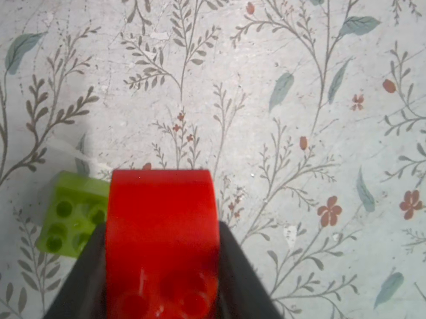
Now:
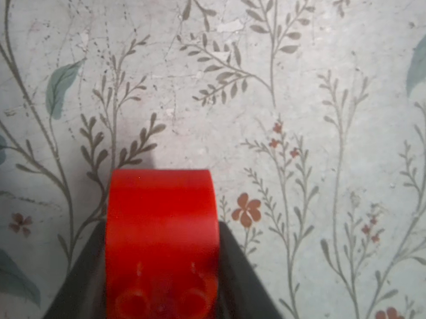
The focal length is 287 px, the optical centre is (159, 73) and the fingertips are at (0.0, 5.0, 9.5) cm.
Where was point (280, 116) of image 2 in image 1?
[184, 108]
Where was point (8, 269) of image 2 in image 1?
out of view
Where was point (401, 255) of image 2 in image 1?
[253, 230]
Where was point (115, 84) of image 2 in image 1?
[66, 57]
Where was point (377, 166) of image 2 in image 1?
[244, 159]
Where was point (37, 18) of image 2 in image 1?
out of view
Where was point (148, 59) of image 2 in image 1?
[95, 44]
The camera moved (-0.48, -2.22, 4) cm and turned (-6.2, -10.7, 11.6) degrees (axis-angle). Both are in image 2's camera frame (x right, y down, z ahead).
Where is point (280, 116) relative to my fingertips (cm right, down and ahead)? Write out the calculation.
Match in image 1: (184, 108)
Lens distortion: small
Without the rotation = (184, 108) rotated by (6.2, 10.7, -11.6) degrees = (243, 66)
Disparity in y = 66 - 116 = -50 px
Pixels from centre = 66 - 73 = -7 px
Depth = (focal length * move down - pixels from centre * move ahead) / disparity = (287 * (-2.22) - (-7) * 4) / (-50) = (-637.14 - (-28)) / (-50) = -609.14 / (-50) = 12.2 cm
Right of the camera = (x - centre x) * depth / focal length = (280 - 159) * 12.2 / 287 = 5.1 cm
Down from the camera = (y - centre y) * depth / focal length = (116 - 73) * 12.2 / 287 = 1.8 cm
Offset = (right, down, depth) - fingertips = (5.1, 1.8, 12.2) - (0.0, 5.0, 9.5) = (5.1, -3.2, 2.7) cm
Between the fingers? no
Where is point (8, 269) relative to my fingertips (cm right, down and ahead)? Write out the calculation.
Match in image 1: out of view, so can't triangulate
Depth: about 13.2 cm
Right of the camera: about -6.9 cm
Down from the camera: about 8.5 cm
Offset = (right, down, depth) - fingertips = (-6.9, 8.5, 13.2) - (0.0, 5.0, 9.5) = (-6.9, 3.5, 3.7) cm
Between the fingers? no
